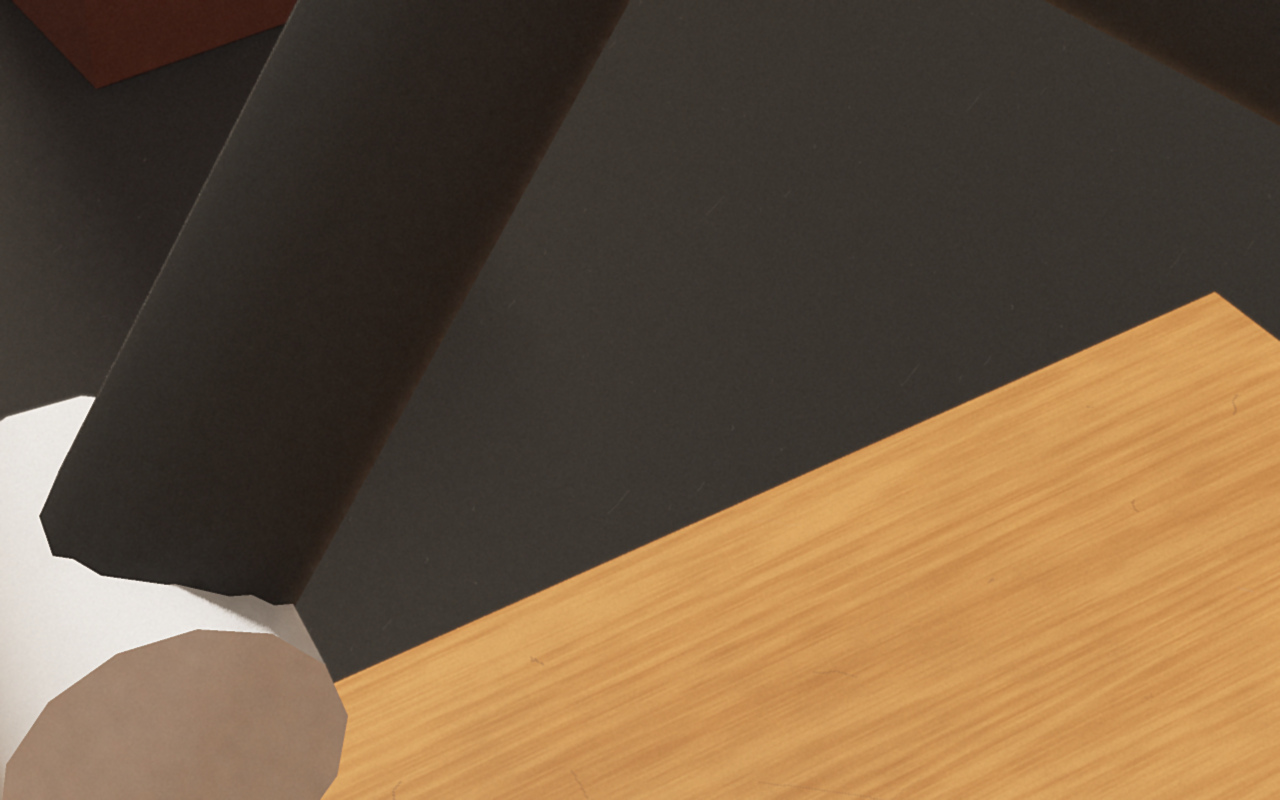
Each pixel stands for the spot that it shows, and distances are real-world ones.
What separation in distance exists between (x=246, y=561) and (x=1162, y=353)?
348 millimetres

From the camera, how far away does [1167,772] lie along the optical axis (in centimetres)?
74.2

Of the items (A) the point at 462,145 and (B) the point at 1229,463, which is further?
(B) the point at 1229,463

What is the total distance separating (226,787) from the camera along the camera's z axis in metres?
0.592

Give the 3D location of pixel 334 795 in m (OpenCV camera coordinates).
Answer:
(-0.067, 0.087, 0.739)

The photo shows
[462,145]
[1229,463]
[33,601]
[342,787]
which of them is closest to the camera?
[462,145]

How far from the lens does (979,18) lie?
2.591 meters

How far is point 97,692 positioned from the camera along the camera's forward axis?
22.30 inches

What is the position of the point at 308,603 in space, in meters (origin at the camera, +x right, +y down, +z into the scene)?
(-0.206, 0.126, 2.083)

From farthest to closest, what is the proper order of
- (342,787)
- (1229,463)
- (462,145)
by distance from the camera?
(1229,463) > (342,787) > (462,145)

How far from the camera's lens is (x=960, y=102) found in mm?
2503

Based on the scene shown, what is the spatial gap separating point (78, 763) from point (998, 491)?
306 millimetres

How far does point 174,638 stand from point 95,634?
1.4 centimetres

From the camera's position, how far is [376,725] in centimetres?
75.6

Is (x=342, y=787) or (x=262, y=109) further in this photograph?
(x=342, y=787)

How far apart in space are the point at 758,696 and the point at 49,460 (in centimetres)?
21.5

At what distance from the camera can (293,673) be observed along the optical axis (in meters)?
0.583

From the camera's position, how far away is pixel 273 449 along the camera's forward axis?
0.566 metres

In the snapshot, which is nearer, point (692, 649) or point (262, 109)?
point (262, 109)

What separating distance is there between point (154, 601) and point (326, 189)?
0.263 feet

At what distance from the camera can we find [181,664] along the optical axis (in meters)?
0.571

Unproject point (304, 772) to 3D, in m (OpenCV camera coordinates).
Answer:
(-0.060, 0.066, 0.598)

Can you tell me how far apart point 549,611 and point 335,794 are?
0.075 metres
